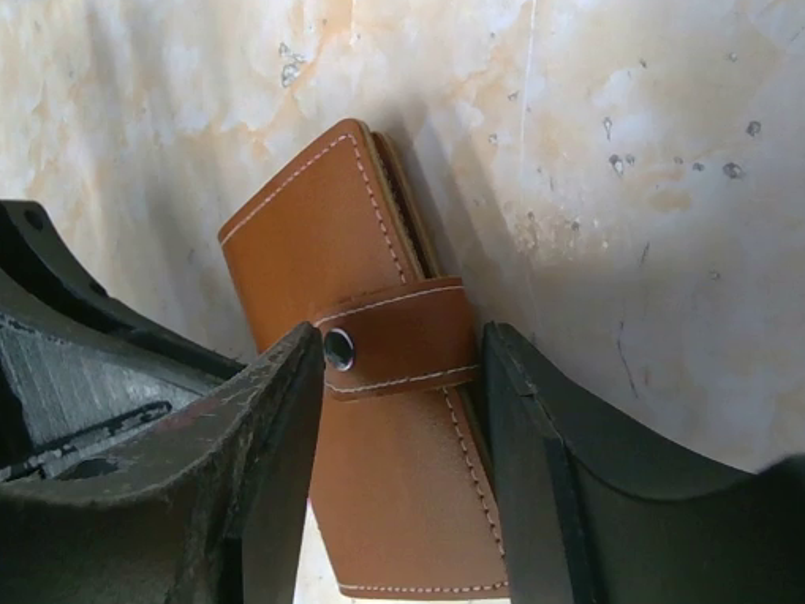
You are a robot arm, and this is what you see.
Q1. Give a pixel on the card holder, and its distance along the optical axis in cm.
A1. x=323, y=228, 16.4 cm

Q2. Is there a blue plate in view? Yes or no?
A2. No.

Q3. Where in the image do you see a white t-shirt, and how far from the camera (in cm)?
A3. I don't see a white t-shirt.

